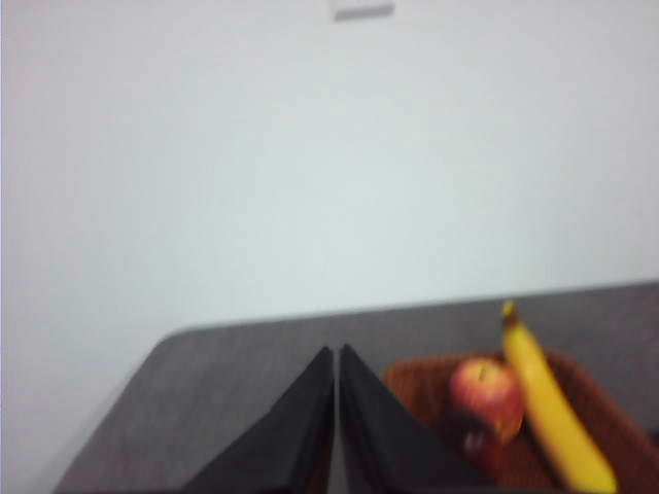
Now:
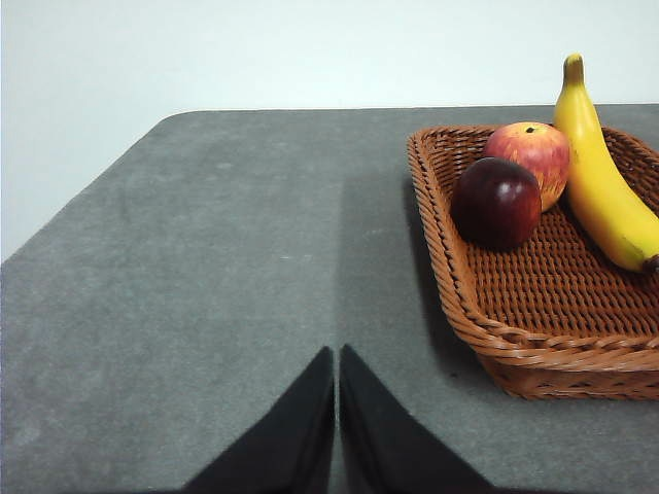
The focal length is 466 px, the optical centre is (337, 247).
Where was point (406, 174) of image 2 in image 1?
hidden
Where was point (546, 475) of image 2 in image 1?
out of view
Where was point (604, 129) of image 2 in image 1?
[549, 355]
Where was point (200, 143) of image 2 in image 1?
[194, 369]
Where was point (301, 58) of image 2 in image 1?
[283, 277]
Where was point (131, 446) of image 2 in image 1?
out of view
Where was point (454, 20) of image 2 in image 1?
[410, 239]
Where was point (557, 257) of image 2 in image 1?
out of view
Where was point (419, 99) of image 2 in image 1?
[390, 301]
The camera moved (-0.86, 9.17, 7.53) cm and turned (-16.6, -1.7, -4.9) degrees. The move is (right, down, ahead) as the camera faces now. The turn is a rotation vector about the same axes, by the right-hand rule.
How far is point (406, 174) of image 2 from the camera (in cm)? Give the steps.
In image 1: hidden, so can't triangulate
Depth by eye: about 49.5 cm
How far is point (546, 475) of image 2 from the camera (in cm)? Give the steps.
In image 1: out of view, so can't triangulate
Depth by eye: about 21.5 cm
